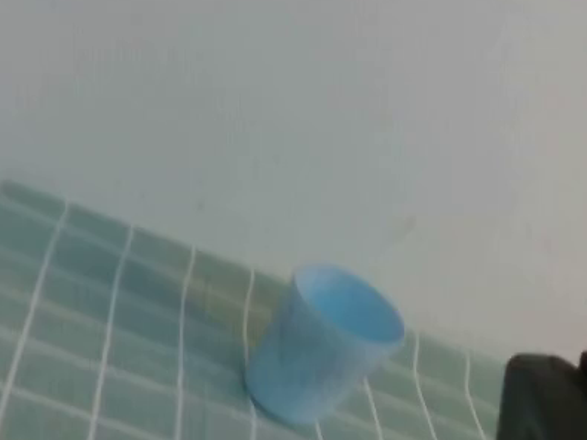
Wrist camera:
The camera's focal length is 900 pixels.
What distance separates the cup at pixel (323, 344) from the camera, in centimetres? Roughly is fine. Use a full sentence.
From the viewpoint of this photo, the cup at pixel (323, 344) is 50cm away.
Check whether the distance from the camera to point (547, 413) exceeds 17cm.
no
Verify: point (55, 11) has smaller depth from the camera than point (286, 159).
yes
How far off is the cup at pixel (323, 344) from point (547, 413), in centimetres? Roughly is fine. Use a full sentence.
The 3D distance between point (547, 413) and the cup at pixel (323, 344) comes to 41cm.
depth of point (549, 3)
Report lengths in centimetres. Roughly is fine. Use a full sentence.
The camera's distance to point (549, 3) comes out to 56cm.
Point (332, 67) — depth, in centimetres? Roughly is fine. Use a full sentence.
From the lens, point (332, 67) is about 56cm away.
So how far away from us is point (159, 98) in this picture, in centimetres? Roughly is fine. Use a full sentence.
The scene depth at point (159, 98) is 55cm.
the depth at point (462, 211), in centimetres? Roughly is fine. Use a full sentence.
Point (462, 211) lies at roughly 64cm from the camera.
